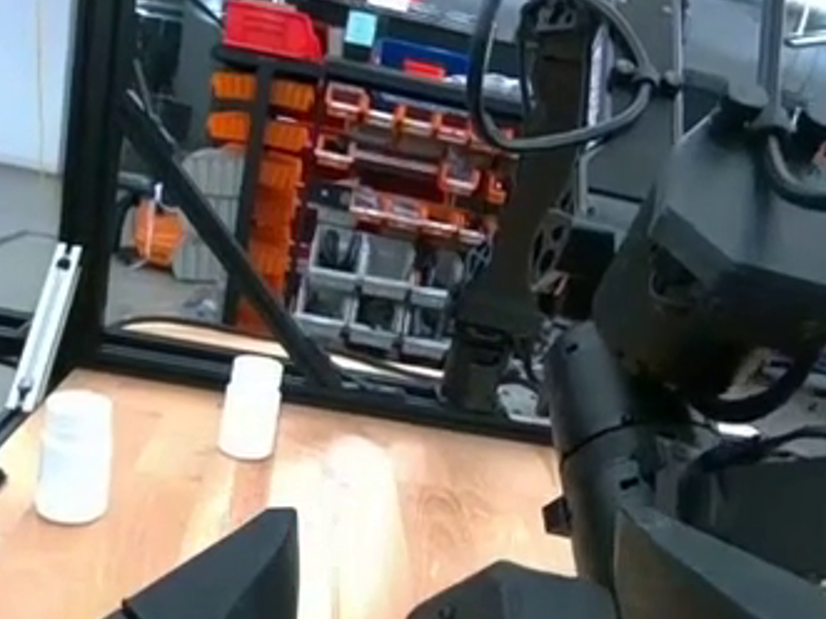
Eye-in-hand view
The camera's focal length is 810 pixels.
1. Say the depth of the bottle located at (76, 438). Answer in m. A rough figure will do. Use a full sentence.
The camera sees the bottle located at (76, 438) at a depth of 0.46 meters.
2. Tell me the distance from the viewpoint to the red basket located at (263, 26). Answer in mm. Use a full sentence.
Relative to the camera, the red basket located at (263, 26) sits at a depth of 2391 millimeters.
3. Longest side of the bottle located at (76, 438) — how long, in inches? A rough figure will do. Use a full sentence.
At its longest, the bottle located at (76, 438) measures roughly 3 inches.
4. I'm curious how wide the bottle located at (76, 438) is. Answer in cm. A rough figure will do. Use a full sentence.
To fit around the bottle located at (76, 438), the fingers should spread 4 centimeters.
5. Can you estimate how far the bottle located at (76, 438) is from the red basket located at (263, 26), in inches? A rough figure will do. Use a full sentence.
Between the red basket located at (263, 26) and the bottle located at (76, 438), the distance is 89 inches.
